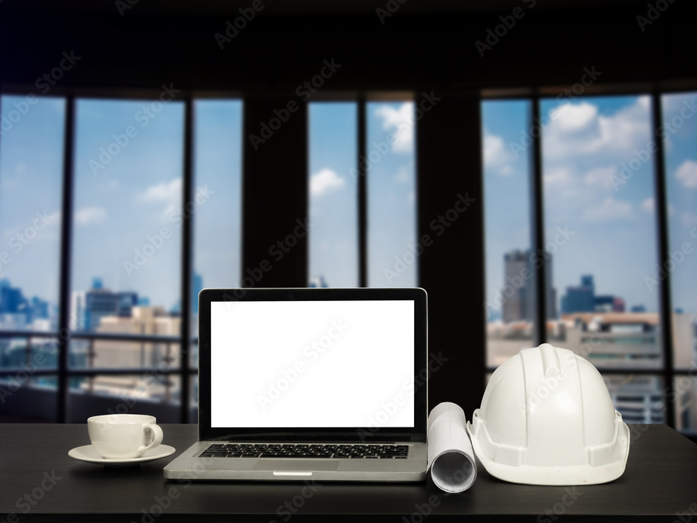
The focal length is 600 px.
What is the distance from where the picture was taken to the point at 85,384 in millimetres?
4151

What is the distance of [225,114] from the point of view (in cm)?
428

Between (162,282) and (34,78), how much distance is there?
1.61 metres

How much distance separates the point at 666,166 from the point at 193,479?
13.2ft

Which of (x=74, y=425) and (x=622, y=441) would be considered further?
(x=74, y=425)

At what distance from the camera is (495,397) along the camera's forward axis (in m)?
1.04

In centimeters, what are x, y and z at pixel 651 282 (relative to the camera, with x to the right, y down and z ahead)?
(201, 14, 404)

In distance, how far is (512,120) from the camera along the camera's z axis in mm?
4254

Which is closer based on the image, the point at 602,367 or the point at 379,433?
the point at 379,433

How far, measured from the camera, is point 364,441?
1.19 meters

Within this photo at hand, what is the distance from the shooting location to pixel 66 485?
1.00m

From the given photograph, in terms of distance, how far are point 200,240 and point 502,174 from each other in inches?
85.1

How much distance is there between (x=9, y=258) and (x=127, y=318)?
89cm

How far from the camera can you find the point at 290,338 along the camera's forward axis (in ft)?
4.00

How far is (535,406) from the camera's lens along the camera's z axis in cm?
100

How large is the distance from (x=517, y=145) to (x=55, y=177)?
3.24 m

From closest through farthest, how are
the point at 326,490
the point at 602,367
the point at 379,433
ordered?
1. the point at 326,490
2. the point at 379,433
3. the point at 602,367

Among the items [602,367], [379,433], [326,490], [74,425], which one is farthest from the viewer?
[602,367]

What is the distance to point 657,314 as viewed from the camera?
4.04 m

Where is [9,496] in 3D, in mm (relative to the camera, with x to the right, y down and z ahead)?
(-535, 370, 945)

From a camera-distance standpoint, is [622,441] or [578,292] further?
[578,292]

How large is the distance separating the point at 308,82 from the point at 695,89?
2.60m

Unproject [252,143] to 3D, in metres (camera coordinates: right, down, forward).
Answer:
(-0.67, -0.82, 4.17)
